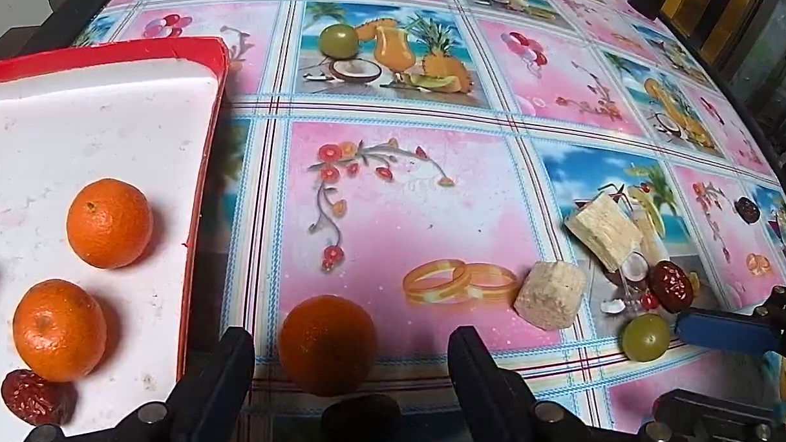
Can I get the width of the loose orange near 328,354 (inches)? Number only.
1.3
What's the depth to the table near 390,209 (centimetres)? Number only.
18.7
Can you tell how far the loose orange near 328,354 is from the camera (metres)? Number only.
0.122
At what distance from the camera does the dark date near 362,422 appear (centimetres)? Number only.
12.6
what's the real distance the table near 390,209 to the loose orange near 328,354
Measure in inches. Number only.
3.4
